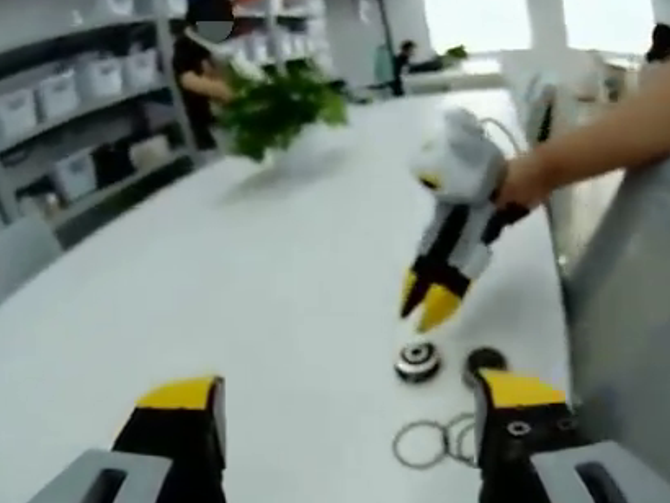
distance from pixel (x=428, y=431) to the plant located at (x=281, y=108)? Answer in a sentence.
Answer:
From pixel (x=428, y=431) to the plant located at (x=281, y=108) it is 75.8 centimeters.
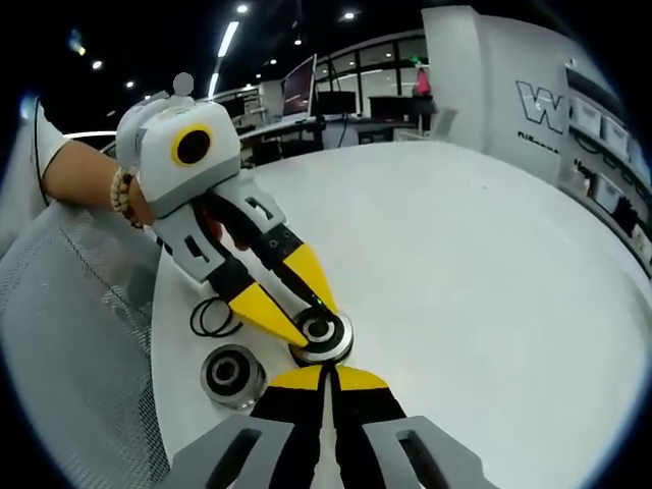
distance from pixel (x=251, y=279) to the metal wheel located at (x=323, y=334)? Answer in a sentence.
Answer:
From pixel (x=251, y=279) to the metal wheel located at (x=323, y=334) it is 5.3 centimeters.
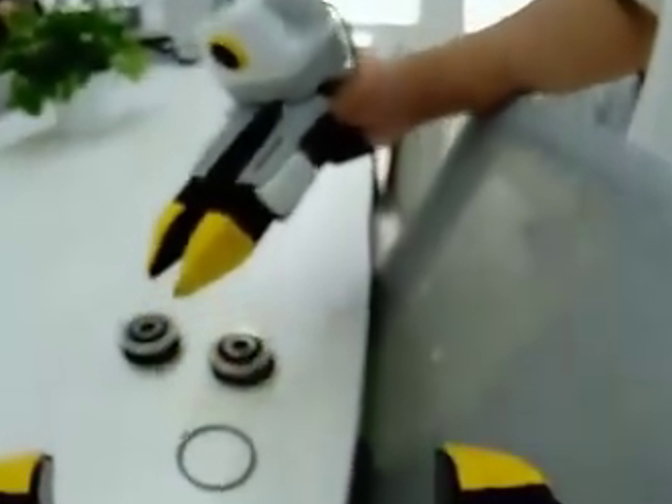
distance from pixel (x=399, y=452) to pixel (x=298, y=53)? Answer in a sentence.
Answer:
From pixel (x=399, y=452) to pixel (x=298, y=53) it is 23.2 centimeters.
